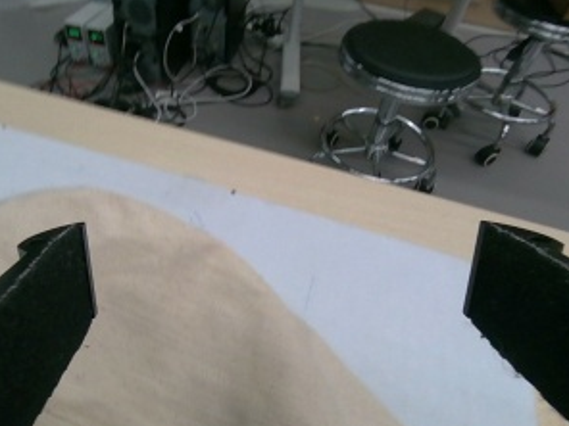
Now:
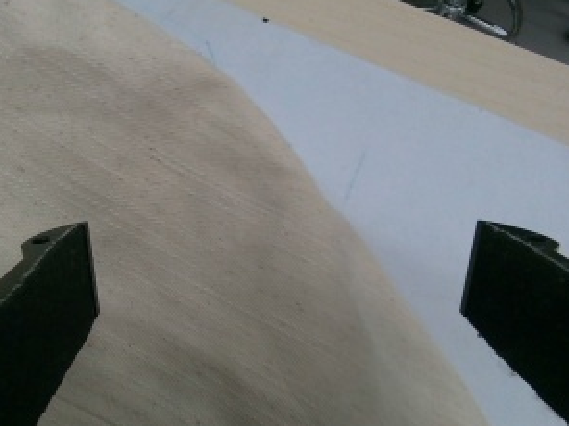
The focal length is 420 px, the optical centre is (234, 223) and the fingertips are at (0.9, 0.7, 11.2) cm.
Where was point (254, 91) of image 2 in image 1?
[231, 241]
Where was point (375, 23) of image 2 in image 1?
[310, 184]
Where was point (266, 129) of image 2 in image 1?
[246, 269]
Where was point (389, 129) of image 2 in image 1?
[329, 257]
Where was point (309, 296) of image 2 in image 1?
[286, 368]
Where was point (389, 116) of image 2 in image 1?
[328, 248]
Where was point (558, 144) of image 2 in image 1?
[446, 256]
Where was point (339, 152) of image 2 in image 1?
[296, 277]
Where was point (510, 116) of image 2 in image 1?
[413, 239]
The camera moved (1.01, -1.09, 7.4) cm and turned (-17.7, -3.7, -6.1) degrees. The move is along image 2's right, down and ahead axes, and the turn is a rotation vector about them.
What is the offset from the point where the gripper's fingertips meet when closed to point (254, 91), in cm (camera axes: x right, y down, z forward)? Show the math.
Match in image 1: (231, 241)
Lens distortion: small
Corrected for the turn = (231, 241) rotated by (17.7, 3.7, 6.1) degrees = (264, 110)
Disparity in y = 110 - 91 = 19 px
Pixels from centre = 110 - 223 = -113 px
Depth = (focal length * move down - pixels from centre * move ahead) / disparity = (420 * (-1.09) - (-113) * 7.4) / 19 = (-457.8 - (-836.2)) / 19 = 378.4 / 19 = 19.9 cm
Right of the camera = (x - centre x) * depth / focal length = (254 - 234) * 19.9 / 420 = 0.9 cm
Down from the camera = (y - centre y) * depth / focal length = (91 - 223) * 19.9 / 420 = -6.3 cm
From the fingertips = (right, down, depth) - fingertips = (0.9, -6.3, 19.9) - (0.9, 0.7, 11.2) = (0.0, -7.0, 8.7) cm
If I closed now, would that point be between the fingertips? no
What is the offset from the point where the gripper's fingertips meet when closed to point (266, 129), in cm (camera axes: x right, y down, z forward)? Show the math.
Match in image 1: (246, 269)
Lens distortion: small
Corrected for the turn = (246, 269) rotated by (17.7, 3.7, 6.1) degrees = (276, 141)
Disparity in y = 141 - 129 = 12 px
Pixels from centre = 141 - 223 = -82 px
Depth = (focal length * move down - pixels from centre * move ahead) / disparity = (420 * (-1.09) - (-82) * 7.4) / 12 = (-457.8 - (-606.8)) / 12 = 149 / 12 = 12.4 cm
Right of the camera = (x - centre x) * depth / focal length = (266 - 234) * 12.4 / 420 = 0.9 cm
Down from the camera = (y - centre y) * depth / focal length = (129 - 223) * 12.4 / 420 = -2.8 cm
From the fingertips = (right, down, depth) - fingertips = (0.9, -2.8, 12.4) - (0.9, 0.7, 11.2) = (0.0, -3.5, 1.2) cm
If I closed now, would that point be between the fingertips? no
